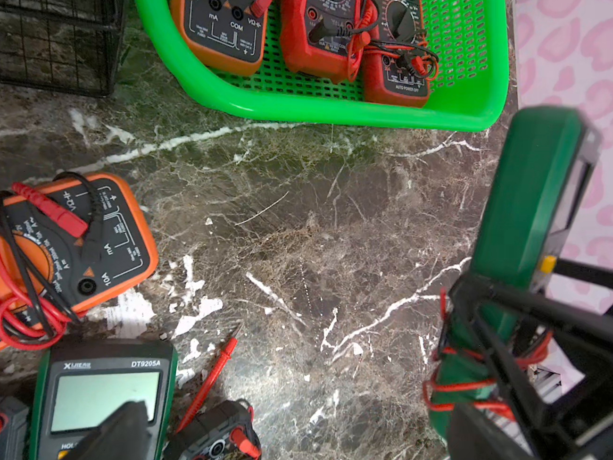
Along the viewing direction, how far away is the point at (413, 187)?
The point at (413, 187) lies at roughly 424 millimetres from the camera.
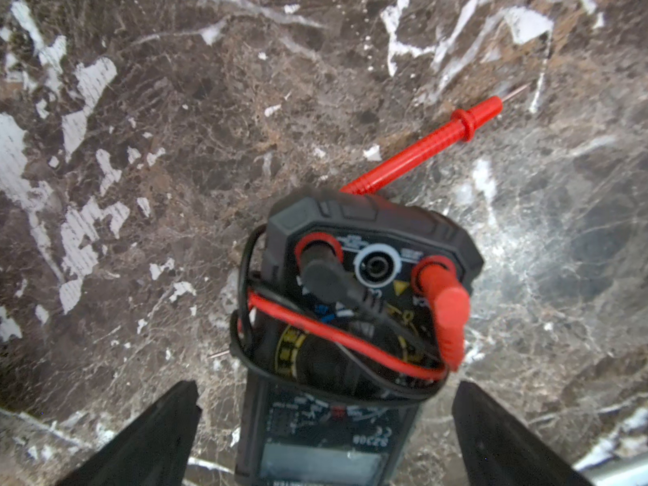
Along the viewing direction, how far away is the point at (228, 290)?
The point at (228, 290) lies at roughly 133 millimetres from the camera.
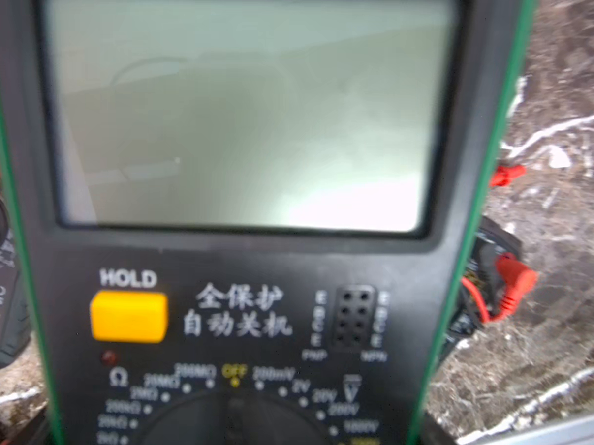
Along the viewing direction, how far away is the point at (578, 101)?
The point at (578, 101) lies at roughly 247 millimetres from the camera.
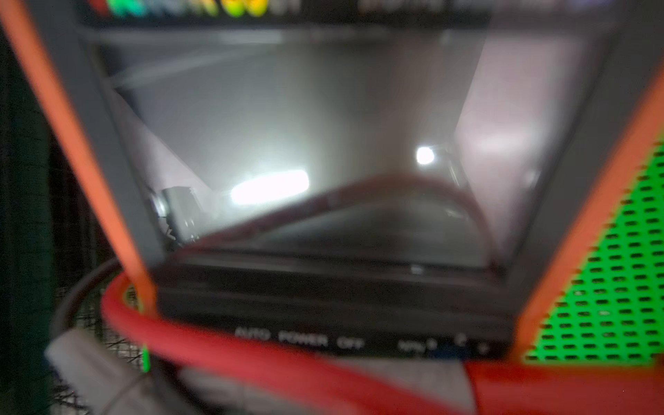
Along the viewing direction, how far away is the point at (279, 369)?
The point at (279, 369) lies at roughly 60 millimetres from the camera.
